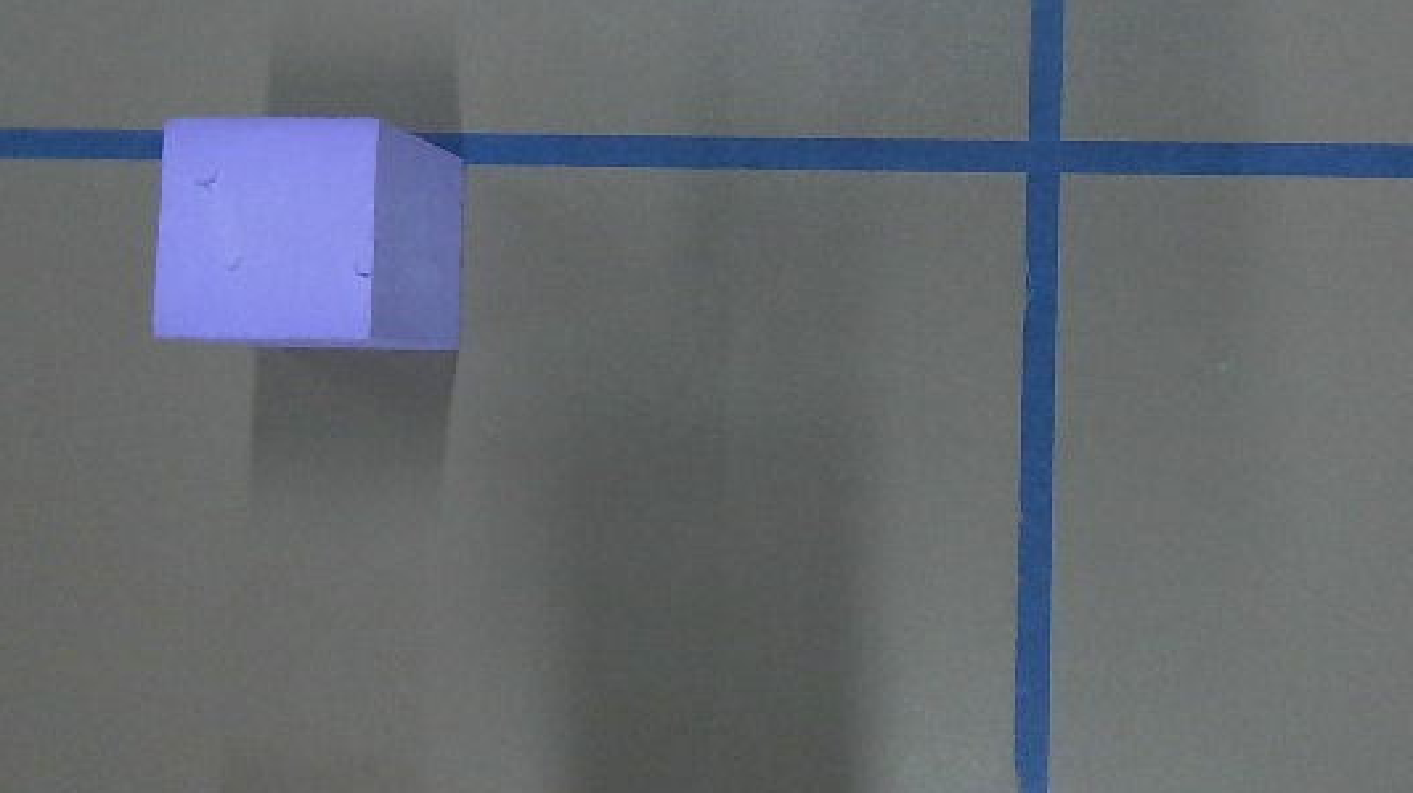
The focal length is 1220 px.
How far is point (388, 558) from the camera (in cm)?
38.0
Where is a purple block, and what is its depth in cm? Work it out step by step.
Location: (306, 232)
Edges: (306, 347), (312, 121)
Size in pixels = sqrt((312 - 306)**2 + (347 - 121)**2) = 226 px
Actual size ~ 6.1 cm
Distance = focal length * actual size / size in pixels = 1220 * 6.1 / 226 = 32.9 cm
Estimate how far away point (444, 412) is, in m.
0.382
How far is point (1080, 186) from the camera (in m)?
0.373
